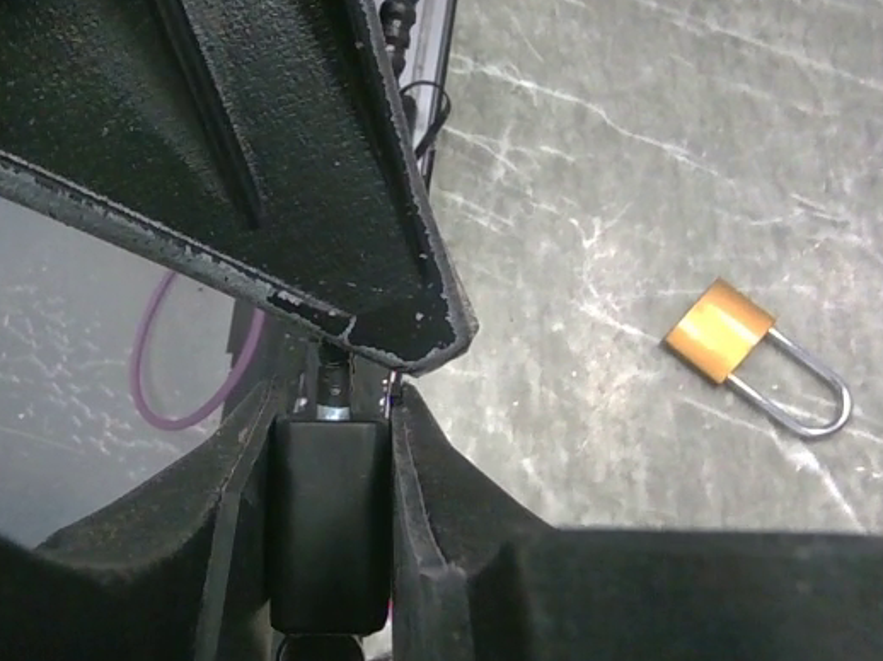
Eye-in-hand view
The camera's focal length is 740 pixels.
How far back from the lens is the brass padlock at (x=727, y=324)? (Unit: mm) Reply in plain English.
475 millimetres from the camera.
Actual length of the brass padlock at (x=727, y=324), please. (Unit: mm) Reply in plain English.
Somewhere around 115 millimetres.
